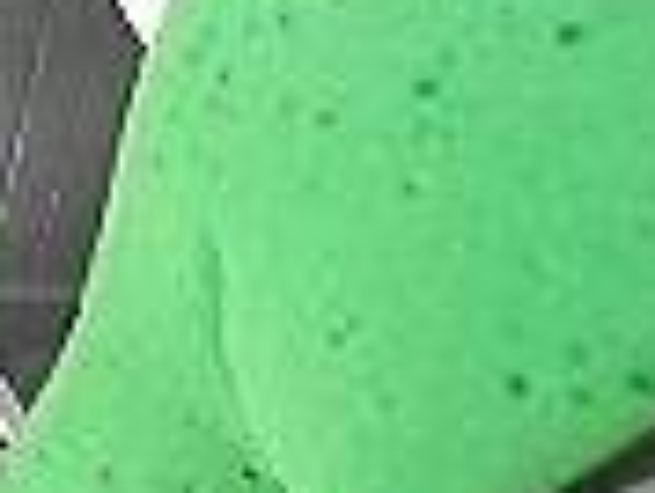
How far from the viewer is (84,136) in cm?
93.7

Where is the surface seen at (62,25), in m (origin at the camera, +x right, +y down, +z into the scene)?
(-0.350, -0.293, 0.812)

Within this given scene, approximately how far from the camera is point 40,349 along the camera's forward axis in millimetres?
1087

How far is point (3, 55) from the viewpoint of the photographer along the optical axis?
0.777 meters

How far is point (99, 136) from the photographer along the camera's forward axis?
95.7 cm

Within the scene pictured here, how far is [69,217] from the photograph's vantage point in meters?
1.008

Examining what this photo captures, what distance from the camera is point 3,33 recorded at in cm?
76.3

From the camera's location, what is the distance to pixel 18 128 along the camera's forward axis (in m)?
0.851

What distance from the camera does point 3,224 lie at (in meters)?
0.924

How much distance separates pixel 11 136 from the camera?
0.850 metres
